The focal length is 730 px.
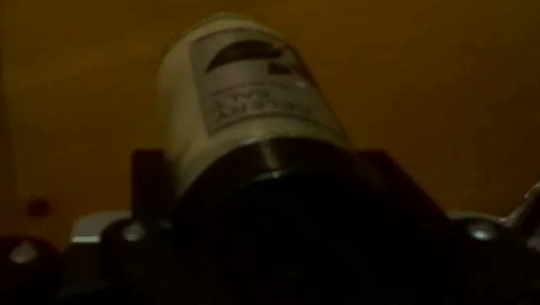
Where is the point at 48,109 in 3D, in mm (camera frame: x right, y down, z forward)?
(-77, -15, 245)

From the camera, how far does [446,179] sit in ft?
0.935

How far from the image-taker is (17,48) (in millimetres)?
234

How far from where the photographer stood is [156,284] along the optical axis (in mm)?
104

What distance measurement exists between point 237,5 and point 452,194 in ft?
0.360

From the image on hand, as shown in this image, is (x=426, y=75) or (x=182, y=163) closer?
(x=182, y=163)

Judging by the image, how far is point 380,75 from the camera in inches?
10.31

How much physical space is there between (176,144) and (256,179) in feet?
0.109

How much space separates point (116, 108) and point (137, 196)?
117 millimetres

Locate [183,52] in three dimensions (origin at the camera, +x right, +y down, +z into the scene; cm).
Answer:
(-2.3, -2.7, 19.6)

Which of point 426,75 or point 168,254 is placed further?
point 426,75

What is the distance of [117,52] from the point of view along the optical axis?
24.1cm

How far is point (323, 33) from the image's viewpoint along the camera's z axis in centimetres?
25.2

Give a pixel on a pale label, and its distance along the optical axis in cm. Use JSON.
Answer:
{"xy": [251, 84], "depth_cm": 16.6}

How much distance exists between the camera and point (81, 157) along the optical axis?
256 mm

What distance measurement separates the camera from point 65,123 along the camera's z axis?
0.249 metres

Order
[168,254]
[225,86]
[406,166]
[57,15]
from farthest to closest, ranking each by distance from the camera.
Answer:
1. [406,166]
2. [57,15]
3. [225,86]
4. [168,254]

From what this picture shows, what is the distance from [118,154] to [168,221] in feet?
0.427
